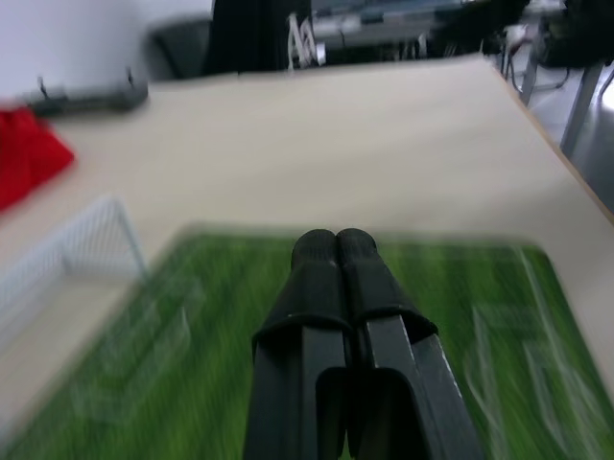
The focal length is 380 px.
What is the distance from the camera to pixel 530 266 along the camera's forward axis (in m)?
0.217

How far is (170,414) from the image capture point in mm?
178

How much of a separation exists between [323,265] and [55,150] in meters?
0.485

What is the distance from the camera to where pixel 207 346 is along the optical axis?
21.0 cm

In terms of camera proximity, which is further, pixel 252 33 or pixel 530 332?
pixel 252 33

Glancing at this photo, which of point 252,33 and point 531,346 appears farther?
point 252,33

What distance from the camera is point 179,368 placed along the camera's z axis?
0.656 ft

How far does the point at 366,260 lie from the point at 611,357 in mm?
155

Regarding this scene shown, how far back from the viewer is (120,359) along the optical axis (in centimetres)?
21.1

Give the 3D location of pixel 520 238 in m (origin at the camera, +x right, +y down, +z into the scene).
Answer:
(0.137, 0.004, 0.241)

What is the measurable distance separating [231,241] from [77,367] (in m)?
0.130

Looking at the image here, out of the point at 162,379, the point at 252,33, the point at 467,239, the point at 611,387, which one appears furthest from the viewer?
the point at 252,33

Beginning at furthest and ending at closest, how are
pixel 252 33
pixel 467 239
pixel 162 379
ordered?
pixel 252 33
pixel 467 239
pixel 162 379

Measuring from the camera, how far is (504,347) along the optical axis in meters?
0.177

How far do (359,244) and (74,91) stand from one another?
0.838 m

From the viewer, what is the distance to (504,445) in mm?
142

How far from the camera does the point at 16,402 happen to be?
19.7cm

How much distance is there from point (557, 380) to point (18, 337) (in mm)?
308

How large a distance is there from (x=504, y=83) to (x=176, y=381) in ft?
1.772

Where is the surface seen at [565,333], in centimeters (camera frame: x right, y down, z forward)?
(12.3, 4.8, 17.7)

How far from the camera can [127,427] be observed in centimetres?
17.5

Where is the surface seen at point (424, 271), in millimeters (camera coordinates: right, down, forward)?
(71, 25, 229)

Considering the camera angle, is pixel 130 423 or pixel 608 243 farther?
pixel 608 243
